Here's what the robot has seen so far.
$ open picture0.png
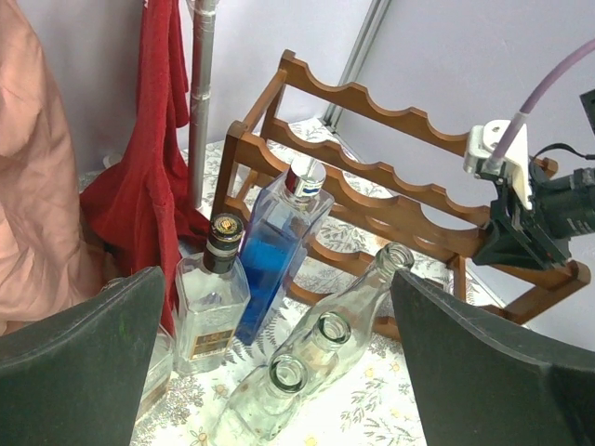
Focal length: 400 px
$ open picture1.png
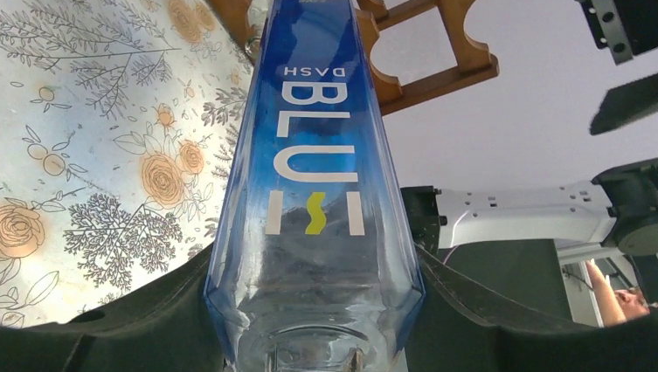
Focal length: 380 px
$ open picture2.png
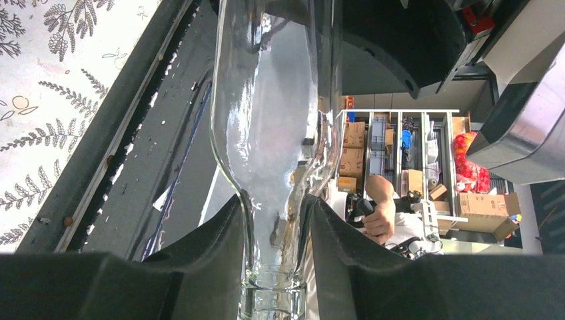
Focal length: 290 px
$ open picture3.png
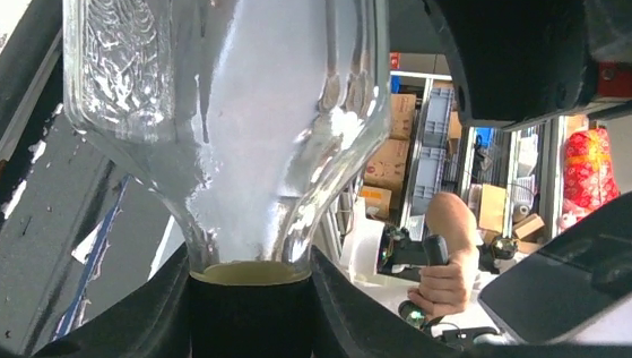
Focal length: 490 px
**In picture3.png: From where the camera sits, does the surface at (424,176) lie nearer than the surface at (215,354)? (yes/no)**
No

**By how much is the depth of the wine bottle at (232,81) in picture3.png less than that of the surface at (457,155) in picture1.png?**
0.679 meters

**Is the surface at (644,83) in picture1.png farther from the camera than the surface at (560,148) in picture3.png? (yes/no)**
No

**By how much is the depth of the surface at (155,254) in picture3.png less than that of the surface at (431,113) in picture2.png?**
3.560 meters

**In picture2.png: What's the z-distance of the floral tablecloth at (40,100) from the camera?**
0.163 meters

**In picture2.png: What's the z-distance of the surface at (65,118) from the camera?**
0.176 meters

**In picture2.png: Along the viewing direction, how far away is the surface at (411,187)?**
3.425 meters

